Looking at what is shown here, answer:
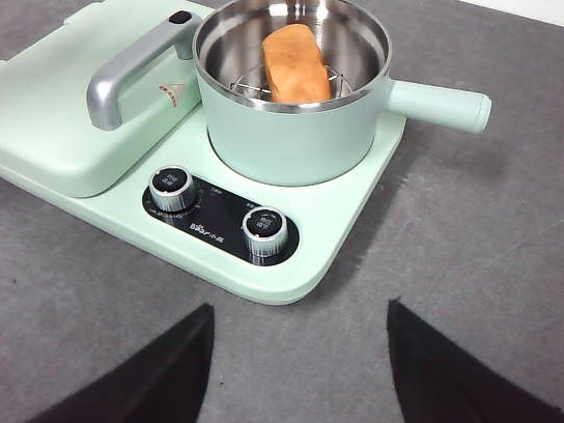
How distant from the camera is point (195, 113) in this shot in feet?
1.459

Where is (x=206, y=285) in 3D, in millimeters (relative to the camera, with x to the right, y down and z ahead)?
(-63, 62, 396)

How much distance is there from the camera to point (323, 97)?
14.23 inches

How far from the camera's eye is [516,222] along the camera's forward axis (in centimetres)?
43.3

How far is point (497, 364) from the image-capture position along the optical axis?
1.154 ft

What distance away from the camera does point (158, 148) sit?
0.417 metres

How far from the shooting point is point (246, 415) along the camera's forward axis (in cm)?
33.3

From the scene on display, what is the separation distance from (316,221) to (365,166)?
75mm

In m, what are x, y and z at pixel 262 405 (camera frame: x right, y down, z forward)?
(-0.013, 0.138, 0.336)

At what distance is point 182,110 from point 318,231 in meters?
0.176

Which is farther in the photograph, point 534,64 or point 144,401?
point 534,64

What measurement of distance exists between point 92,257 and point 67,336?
0.072 meters

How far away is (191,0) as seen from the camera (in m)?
0.687

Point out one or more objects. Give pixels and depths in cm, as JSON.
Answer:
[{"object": "orange-brown potato", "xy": [293, 65], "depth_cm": 35.9}]

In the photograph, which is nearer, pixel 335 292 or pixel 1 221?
pixel 335 292

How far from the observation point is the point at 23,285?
398 mm

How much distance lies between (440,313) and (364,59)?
0.721 ft

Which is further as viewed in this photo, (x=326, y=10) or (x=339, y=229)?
(x=326, y=10)
